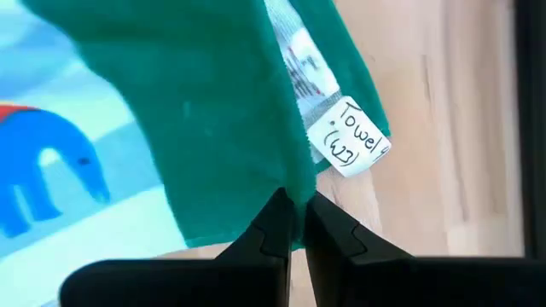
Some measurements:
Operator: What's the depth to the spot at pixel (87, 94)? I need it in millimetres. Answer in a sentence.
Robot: Looking through the camera, the spot at pixel (87, 94) is about 161 mm away.
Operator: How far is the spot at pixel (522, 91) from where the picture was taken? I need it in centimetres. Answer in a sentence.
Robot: The camera is separated from the spot at pixel (522, 91) by 17.5 cm.
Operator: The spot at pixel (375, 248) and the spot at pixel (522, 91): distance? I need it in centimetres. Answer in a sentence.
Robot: The straight-line distance between the spot at pixel (375, 248) and the spot at pixel (522, 91) is 18.8 cm.
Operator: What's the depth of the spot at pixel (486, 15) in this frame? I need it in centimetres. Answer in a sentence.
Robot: The spot at pixel (486, 15) sits 16.5 cm from the camera.
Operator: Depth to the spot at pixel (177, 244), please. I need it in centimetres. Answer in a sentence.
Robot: Seen from the camera, the spot at pixel (177, 244) lies at a depth of 18.9 cm.
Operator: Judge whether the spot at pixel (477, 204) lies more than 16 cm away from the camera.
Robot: Yes.
